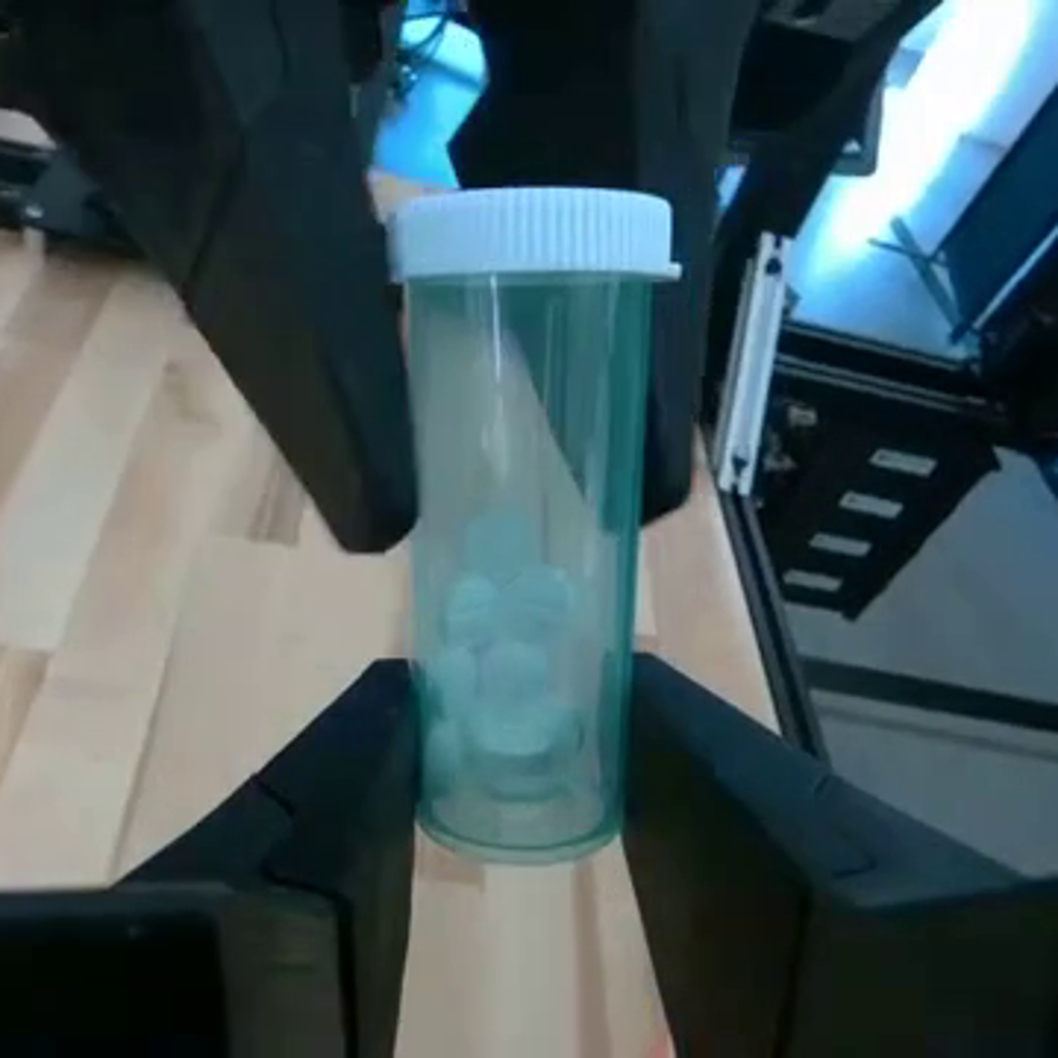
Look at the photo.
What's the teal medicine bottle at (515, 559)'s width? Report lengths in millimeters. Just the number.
22
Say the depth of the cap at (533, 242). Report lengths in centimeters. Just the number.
8.0
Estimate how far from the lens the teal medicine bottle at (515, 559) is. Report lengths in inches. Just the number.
3.5
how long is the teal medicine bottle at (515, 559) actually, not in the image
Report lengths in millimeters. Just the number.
63
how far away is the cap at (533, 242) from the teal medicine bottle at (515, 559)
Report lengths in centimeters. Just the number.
2.8
